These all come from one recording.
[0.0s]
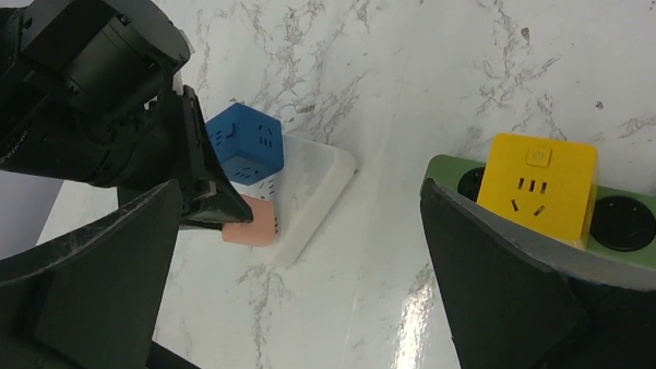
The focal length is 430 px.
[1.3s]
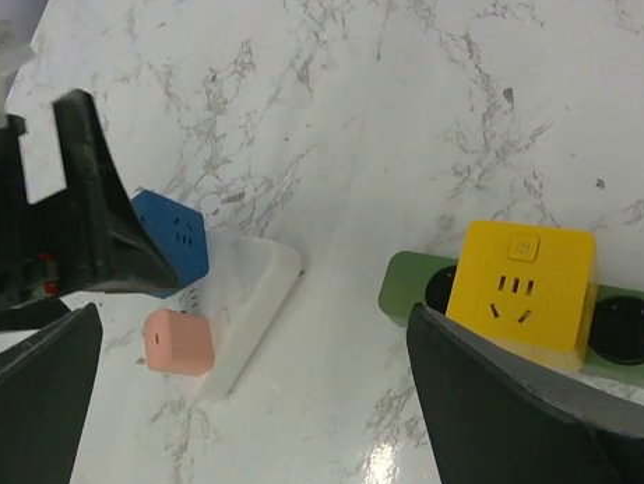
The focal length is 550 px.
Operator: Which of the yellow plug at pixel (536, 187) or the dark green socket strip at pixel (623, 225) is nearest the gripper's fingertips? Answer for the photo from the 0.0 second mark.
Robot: The yellow plug.
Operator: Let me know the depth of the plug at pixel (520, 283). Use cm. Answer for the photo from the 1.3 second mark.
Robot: 26.1cm.
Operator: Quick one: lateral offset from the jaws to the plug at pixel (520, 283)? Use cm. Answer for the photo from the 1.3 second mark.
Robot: 12.8cm to the right.
